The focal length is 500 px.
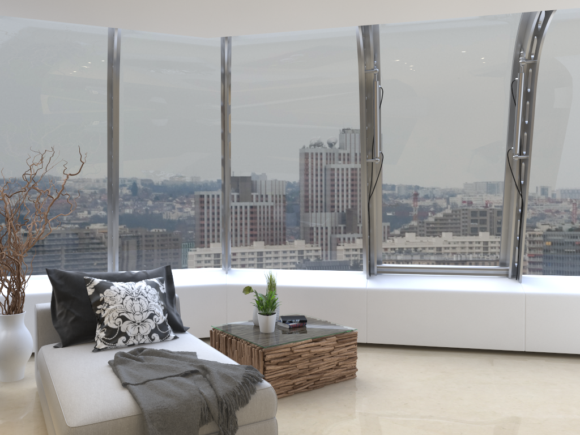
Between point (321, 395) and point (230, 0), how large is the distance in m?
3.00

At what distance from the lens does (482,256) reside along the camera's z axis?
544cm

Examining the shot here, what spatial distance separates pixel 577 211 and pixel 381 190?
77.7 inches

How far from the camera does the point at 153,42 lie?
491 centimetres

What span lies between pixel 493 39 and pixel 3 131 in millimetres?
4762

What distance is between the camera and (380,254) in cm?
563

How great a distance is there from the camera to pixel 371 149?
5306mm

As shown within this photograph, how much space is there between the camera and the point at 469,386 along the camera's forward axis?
4.12m

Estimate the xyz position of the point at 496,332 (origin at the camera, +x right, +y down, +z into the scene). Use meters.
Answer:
(2.05, 1.14, 4.99)

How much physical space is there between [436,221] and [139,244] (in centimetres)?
331

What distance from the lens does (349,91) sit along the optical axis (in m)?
5.21

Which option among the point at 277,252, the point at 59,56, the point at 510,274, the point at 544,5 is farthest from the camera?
the point at 277,252

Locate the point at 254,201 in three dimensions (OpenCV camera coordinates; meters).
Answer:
(-0.41, -0.19, 5.79)

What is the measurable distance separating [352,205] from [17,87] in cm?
357

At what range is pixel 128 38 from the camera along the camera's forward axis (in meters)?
4.82

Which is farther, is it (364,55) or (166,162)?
(166,162)

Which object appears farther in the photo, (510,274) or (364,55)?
(510,274)

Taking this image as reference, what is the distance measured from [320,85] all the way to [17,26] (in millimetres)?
2875

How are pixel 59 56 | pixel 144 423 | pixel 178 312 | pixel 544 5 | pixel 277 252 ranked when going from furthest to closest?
pixel 277 252, pixel 59 56, pixel 178 312, pixel 544 5, pixel 144 423

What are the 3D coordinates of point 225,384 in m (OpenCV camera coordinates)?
(-0.37, 0.94, 2.83)

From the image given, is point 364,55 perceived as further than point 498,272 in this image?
No

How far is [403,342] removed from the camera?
518 cm

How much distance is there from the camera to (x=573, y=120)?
4.86 m
